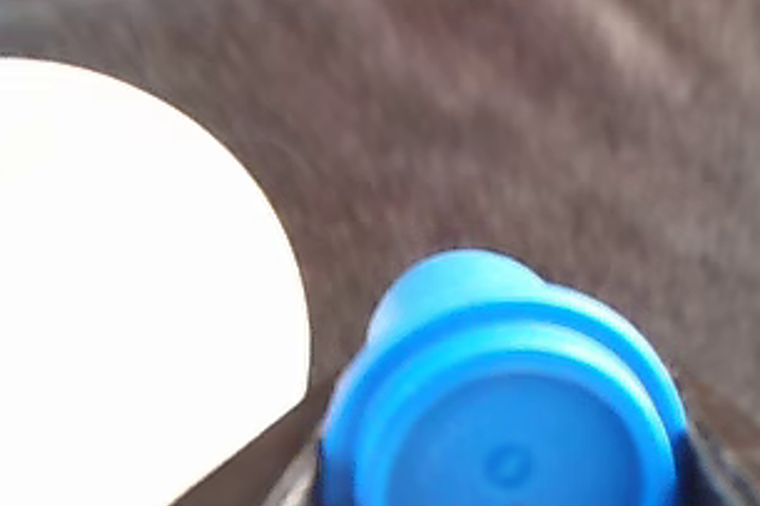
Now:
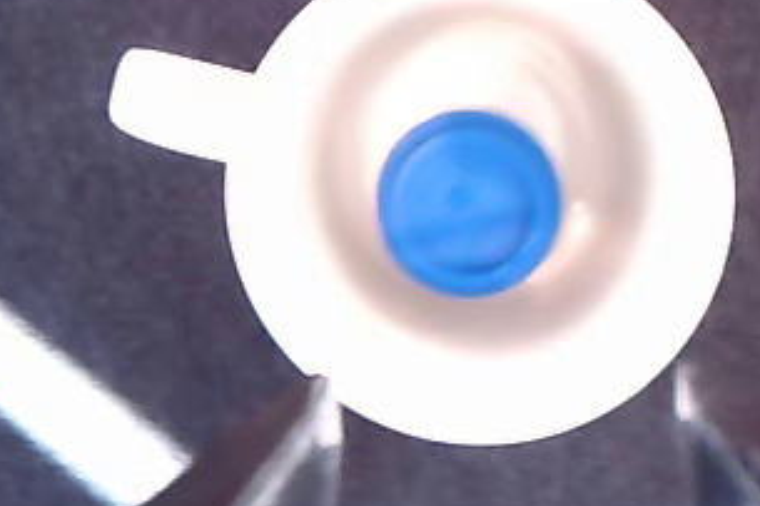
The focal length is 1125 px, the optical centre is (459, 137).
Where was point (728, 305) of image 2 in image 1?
hidden
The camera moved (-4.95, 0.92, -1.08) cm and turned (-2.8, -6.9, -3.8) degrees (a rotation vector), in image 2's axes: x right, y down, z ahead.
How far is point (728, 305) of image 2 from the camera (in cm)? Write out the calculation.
In image 1: hidden, so can't triangulate
Estimated depth ≈ 26.7 cm
